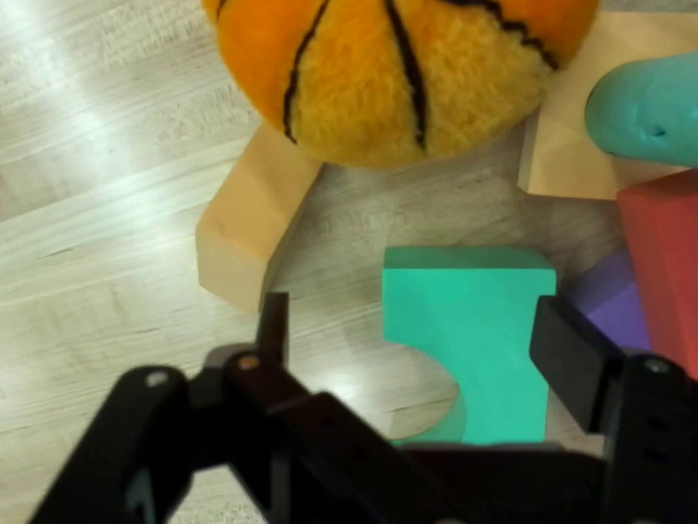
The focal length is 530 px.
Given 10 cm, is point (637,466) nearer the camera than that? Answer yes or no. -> yes
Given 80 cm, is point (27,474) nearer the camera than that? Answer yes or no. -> yes
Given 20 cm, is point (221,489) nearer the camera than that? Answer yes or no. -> no
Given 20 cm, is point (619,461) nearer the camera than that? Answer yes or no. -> yes
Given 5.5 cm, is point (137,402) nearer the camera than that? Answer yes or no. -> no
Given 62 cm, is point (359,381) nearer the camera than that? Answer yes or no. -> yes
